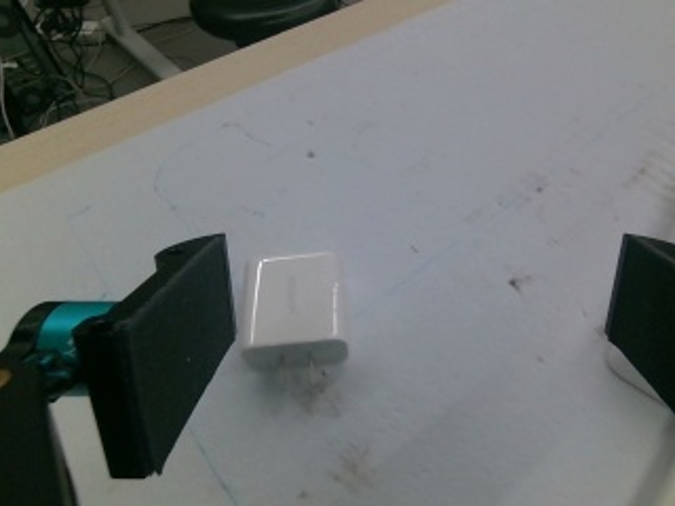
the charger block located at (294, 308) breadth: 4.3 centimetres
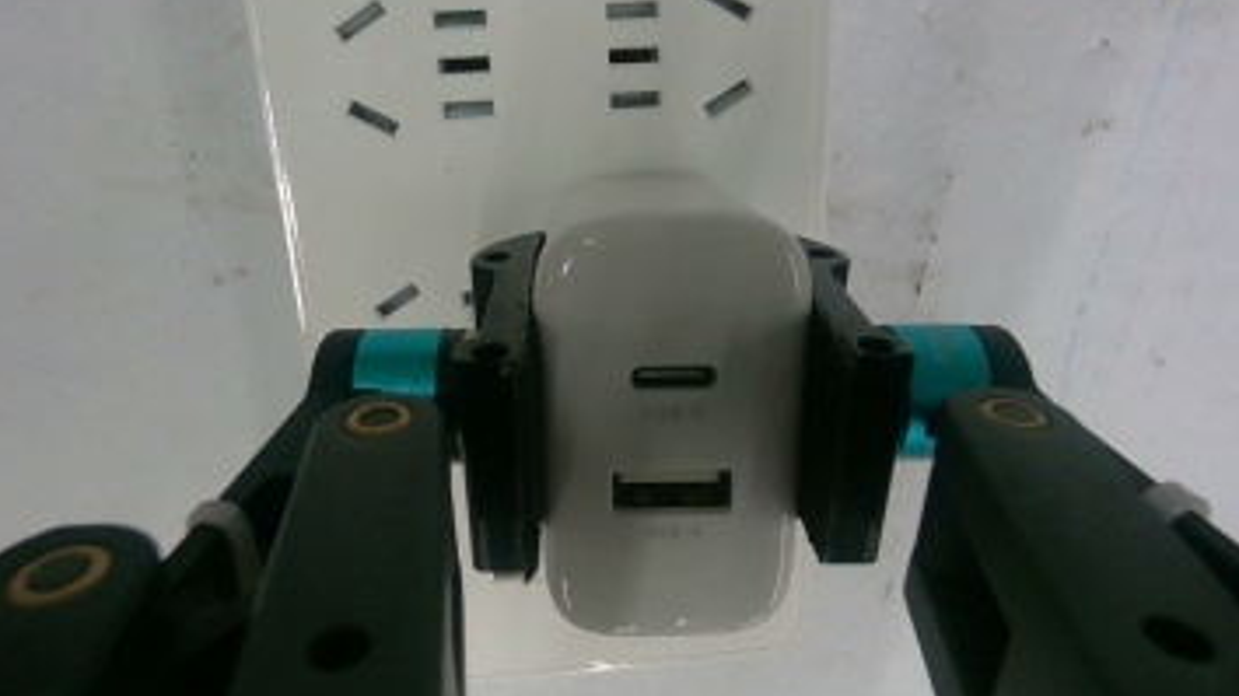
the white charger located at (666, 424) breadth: 3.1 centimetres
